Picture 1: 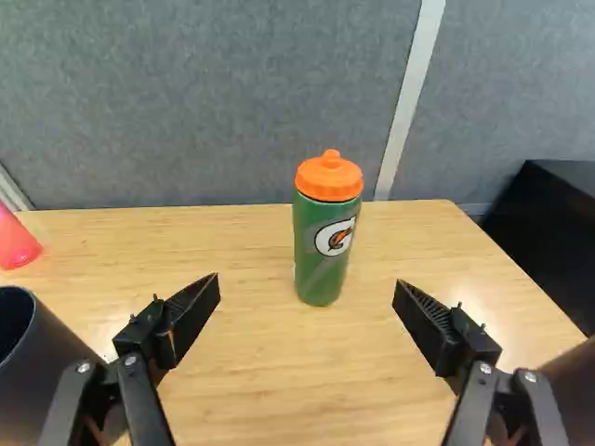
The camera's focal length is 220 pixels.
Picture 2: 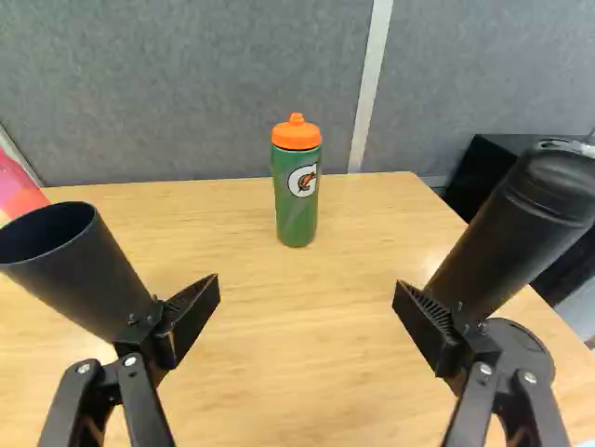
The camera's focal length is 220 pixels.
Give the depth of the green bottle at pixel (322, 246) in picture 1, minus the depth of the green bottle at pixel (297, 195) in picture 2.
-9.4 cm
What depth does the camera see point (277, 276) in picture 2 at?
37.1 cm
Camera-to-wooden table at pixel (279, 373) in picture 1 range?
26.4 cm
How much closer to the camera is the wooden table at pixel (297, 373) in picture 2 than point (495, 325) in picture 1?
5.1 cm
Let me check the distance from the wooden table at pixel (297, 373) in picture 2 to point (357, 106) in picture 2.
59.1 cm
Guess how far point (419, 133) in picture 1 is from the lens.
48.9 cm
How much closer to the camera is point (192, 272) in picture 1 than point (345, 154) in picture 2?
26.8 cm
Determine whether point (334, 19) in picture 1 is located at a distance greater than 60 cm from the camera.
no
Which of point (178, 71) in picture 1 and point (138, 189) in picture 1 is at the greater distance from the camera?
point (138, 189) in picture 1
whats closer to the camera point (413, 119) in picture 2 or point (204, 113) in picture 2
point (204, 113) in picture 2
